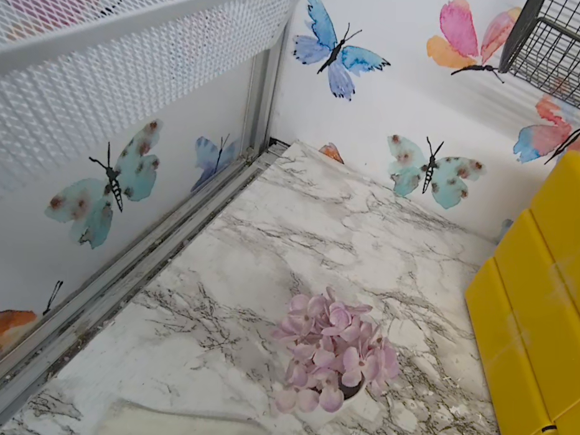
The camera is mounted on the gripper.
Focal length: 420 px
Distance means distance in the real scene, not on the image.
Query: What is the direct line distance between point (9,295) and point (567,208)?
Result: roughly 20.1 in
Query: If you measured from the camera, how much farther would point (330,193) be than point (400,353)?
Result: roughly 6.8 in
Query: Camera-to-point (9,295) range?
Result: roughly 16.4 in
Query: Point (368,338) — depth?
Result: roughly 12.7 in
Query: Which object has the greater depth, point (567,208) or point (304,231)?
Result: point (304,231)
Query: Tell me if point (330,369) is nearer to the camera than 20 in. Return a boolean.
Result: true
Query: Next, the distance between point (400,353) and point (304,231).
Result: roughly 7.5 in
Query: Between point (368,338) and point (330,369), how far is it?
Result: roughly 1.5 in
